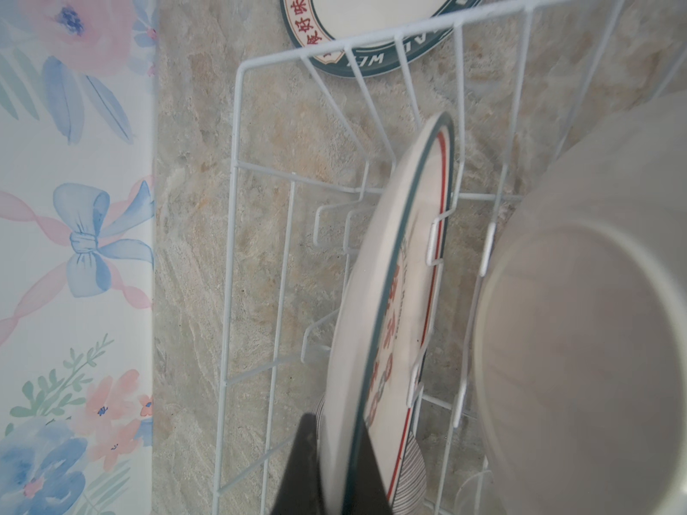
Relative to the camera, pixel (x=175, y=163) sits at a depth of 15.1 in.
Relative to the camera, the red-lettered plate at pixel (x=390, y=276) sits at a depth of 2.7 in.
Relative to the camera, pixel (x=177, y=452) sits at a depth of 16.5 in.
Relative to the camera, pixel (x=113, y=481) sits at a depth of 16.9 in.
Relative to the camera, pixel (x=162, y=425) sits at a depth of 17.1 in.
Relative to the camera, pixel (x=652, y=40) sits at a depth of 7.3 in.
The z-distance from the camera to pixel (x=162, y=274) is 16.2 in.
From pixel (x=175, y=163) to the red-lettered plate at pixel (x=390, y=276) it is 16.4 in.
